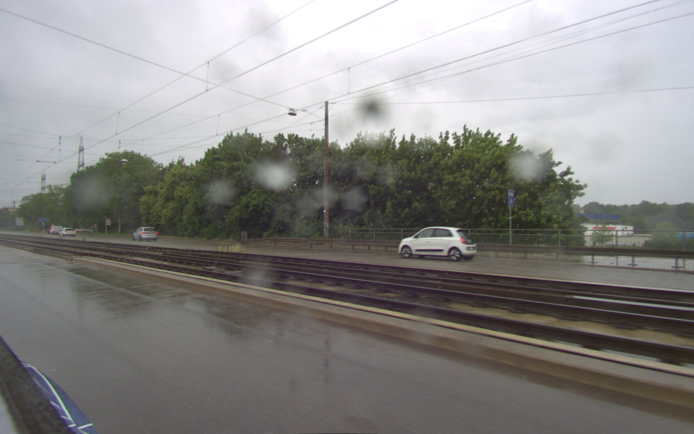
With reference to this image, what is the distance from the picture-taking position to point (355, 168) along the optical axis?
31.1 meters

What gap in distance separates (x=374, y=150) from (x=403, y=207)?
6.18 meters

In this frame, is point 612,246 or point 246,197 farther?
point 246,197

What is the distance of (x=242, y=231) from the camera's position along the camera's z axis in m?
38.2

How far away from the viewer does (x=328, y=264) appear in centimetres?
1316

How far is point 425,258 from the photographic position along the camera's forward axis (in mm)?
16839

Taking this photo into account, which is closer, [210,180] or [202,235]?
[210,180]

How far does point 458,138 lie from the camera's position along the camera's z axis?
31230 millimetres

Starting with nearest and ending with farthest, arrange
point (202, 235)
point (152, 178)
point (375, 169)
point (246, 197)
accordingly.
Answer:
1. point (375, 169)
2. point (246, 197)
3. point (202, 235)
4. point (152, 178)

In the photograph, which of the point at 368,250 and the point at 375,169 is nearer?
the point at 368,250

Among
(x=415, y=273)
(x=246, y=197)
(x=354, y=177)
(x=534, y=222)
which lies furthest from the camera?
(x=246, y=197)

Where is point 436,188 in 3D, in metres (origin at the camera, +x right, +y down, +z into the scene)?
(8.14, -2.30, 30.89)

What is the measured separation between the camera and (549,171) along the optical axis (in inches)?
951

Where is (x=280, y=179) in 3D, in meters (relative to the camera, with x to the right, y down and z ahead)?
(-6.00, -3.41, 35.49)

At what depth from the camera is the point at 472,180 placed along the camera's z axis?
23.4m

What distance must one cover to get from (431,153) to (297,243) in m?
14.1

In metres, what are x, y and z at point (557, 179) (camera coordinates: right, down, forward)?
(13.79, -2.27, 23.01)

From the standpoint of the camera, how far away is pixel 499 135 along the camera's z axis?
28.6 metres

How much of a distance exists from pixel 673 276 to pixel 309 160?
1165 inches

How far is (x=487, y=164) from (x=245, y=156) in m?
29.8

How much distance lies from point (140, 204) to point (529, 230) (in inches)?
2462

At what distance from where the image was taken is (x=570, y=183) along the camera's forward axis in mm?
22798

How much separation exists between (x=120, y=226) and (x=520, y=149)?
244 ft
